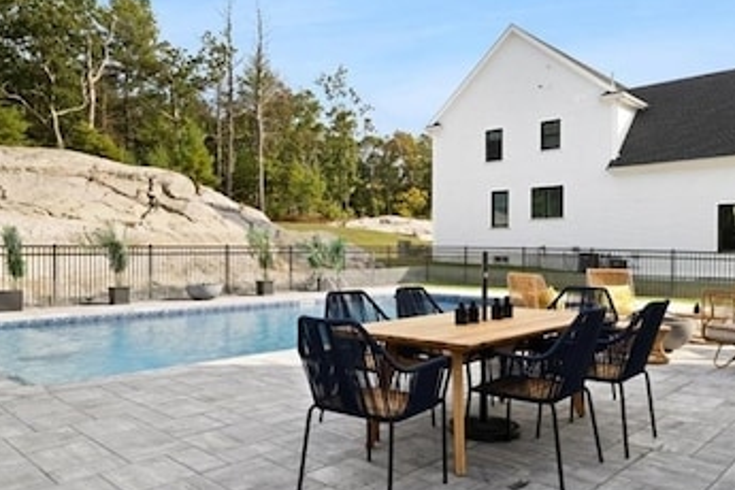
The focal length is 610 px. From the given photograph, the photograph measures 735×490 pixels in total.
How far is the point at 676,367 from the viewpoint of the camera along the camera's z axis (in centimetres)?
650

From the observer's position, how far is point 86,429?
409 cm

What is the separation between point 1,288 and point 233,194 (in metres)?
19.1

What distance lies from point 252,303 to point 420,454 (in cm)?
964

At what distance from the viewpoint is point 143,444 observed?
3.81 m

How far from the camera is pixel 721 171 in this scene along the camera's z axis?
55.3 feet

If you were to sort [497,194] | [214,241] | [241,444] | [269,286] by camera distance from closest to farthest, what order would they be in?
[241,444], [269,286], [214,241], [497,194]

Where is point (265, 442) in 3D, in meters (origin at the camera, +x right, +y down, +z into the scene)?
(-0.67, 1.28, 3.90)

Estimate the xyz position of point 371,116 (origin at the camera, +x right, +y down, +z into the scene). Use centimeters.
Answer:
(20, -846, 4020)

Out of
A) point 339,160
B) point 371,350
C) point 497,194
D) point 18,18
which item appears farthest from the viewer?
point 339,160

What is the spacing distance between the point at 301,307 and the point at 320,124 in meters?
25.2

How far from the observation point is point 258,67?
26449mm

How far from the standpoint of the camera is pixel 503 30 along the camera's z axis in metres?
20.6

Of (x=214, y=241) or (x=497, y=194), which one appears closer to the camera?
(x=214, y=241)

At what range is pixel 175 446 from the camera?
12.4ft

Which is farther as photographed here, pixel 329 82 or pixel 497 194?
pixel 329 82

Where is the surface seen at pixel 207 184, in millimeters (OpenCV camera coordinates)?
(-7291, -2745, 27298)

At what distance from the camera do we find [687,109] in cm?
1908

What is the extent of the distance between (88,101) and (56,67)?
6.55 feet

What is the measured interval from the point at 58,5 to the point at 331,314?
90.1 ft

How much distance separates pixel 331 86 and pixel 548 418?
115 feet

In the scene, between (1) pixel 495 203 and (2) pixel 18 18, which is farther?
(2) pixel 18 18

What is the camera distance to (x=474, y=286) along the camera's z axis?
1741 cm
